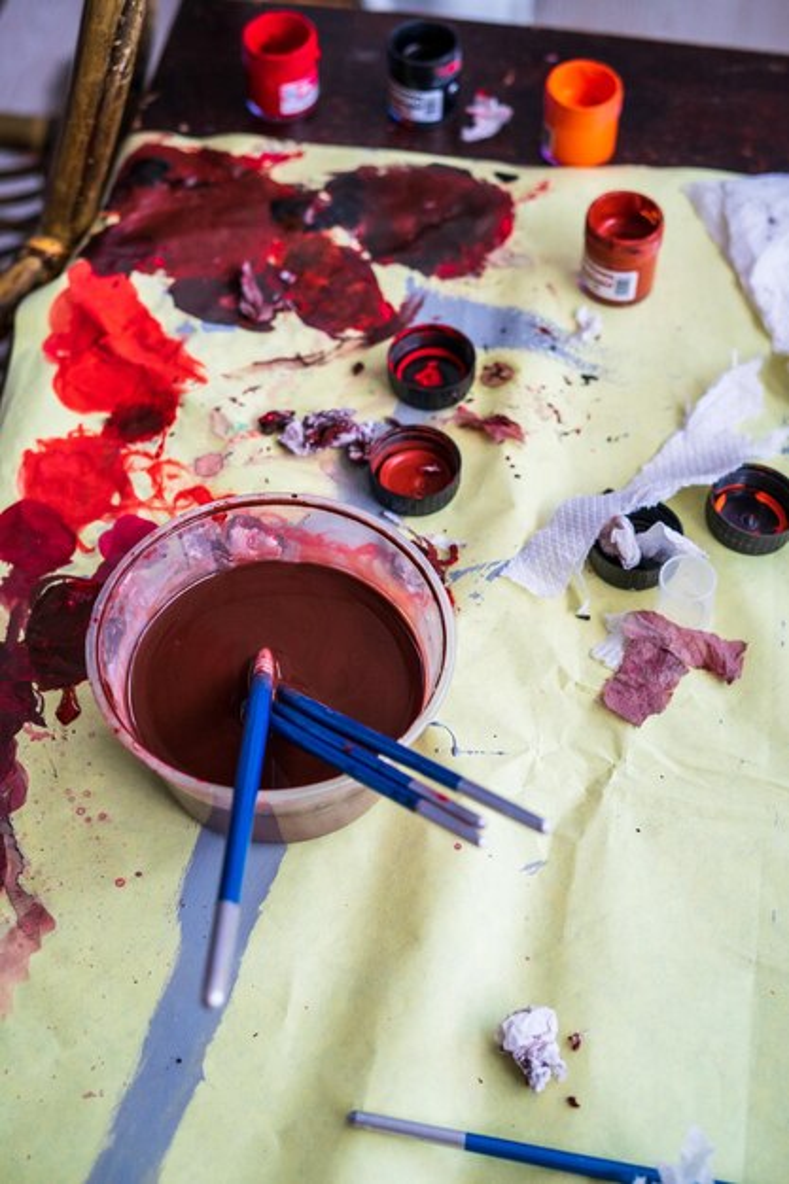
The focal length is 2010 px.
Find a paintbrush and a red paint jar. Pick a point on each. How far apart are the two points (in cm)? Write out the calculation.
Paintbrush: at (241, 827), depth ≈ 58.9 cm
Red paint jar: at (621, 246), depth ≈ 78.5 cm
Difference across the image ≈ 24.4 cm
Depth difference = 78.5 - 58.9 = 19.6 cm
Straight-line distance = sqrt(difference across the image^2 + depth difference^2) = sqrt(24.4^2 + 19.6^2) = 31.3 cm
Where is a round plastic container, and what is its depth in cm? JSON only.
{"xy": [262, 543], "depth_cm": 71.4}
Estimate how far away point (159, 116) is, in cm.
87.2
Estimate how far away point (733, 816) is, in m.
0.684
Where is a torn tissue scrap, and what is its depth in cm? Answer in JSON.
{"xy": [659, 661], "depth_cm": 71.0}
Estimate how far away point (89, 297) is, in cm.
80.4
